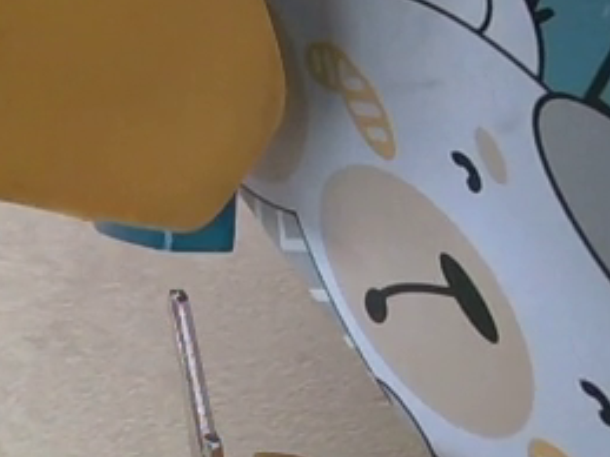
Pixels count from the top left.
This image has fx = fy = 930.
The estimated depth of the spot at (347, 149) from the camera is 0.088 meters.
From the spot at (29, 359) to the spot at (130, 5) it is 0.118 meters.
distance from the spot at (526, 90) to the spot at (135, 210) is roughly 0.030 meters
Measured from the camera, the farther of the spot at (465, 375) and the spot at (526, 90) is the spot at (465, 375).
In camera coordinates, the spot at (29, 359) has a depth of 0.165 meters.
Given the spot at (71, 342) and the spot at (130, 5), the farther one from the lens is the spot at (71, 342).
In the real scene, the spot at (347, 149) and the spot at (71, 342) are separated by 0.094 meters, point to point.
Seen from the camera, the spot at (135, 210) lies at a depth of 0.071 meters.
